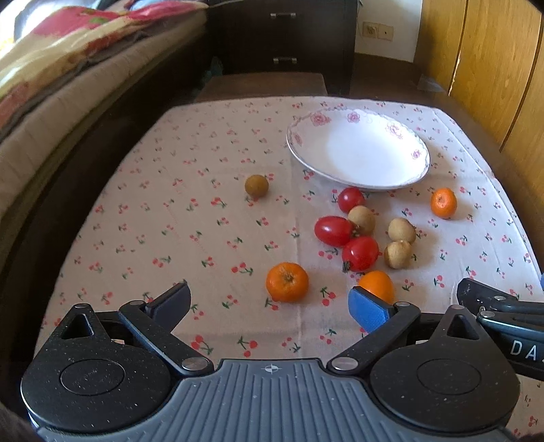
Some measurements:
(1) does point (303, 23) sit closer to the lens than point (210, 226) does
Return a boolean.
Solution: false
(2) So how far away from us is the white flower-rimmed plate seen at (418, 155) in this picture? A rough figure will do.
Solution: about 11 inches
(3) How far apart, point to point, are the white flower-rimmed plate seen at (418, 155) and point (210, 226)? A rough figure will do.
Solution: about 11 inches
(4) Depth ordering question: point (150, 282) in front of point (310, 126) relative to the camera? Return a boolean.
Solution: true
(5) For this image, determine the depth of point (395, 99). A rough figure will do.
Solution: about 39 inches
